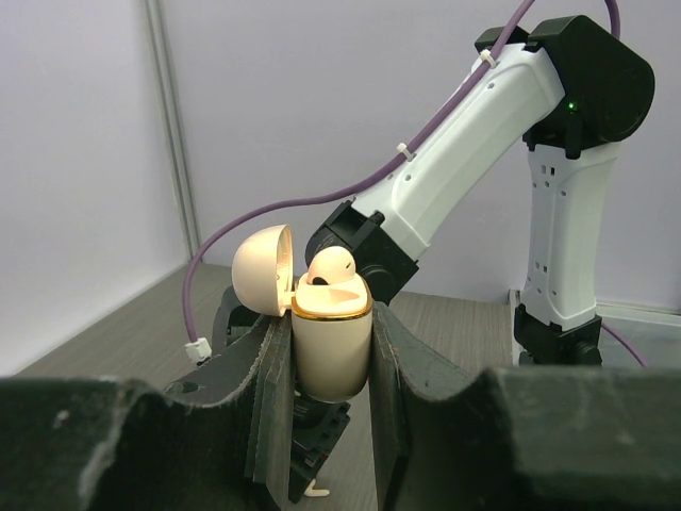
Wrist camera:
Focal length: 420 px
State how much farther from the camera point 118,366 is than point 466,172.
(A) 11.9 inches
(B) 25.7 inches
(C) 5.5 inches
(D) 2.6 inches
A
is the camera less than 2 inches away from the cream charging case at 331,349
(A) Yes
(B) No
B
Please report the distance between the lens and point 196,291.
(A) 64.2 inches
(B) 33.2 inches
B
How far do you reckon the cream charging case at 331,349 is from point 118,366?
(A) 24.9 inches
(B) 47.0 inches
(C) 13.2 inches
A
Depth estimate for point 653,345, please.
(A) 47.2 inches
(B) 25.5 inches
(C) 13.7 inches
B
